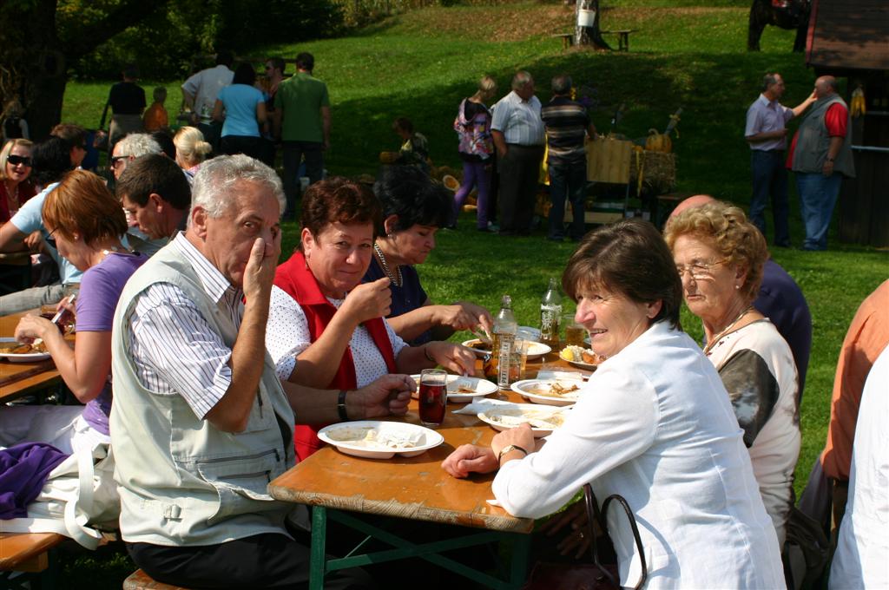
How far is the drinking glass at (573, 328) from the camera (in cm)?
433.2
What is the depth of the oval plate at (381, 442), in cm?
284.2
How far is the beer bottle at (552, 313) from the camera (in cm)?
443.4
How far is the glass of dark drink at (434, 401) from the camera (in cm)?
305.5
